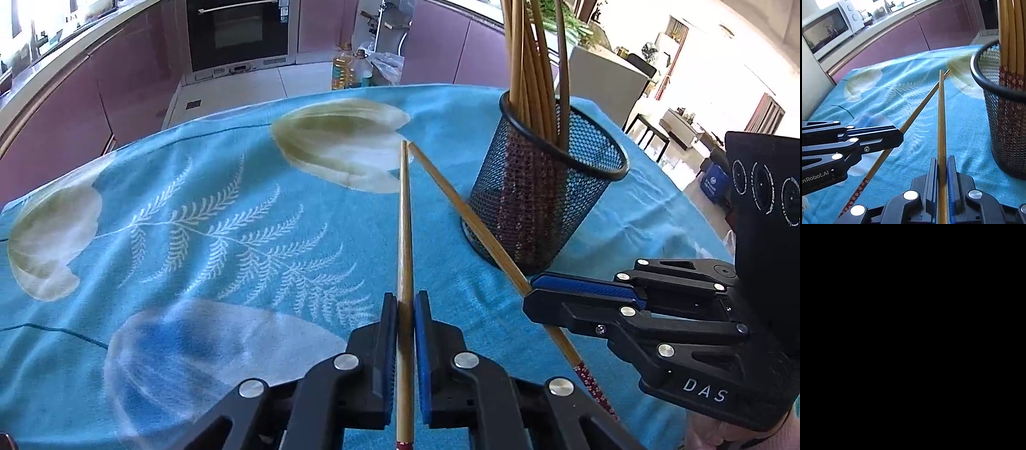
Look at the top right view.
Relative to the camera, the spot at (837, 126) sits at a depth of 16.0 centimeters.
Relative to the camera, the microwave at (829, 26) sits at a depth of 75.5 centimeters.
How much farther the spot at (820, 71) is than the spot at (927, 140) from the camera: 31.4 centimeters.
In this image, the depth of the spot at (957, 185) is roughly 8.3 centimeters.
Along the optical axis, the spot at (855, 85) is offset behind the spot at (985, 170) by 29.0 centimeters.
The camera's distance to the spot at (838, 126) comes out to 15.8 centimeters.
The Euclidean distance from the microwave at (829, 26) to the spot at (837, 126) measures 85.7 centimeters.
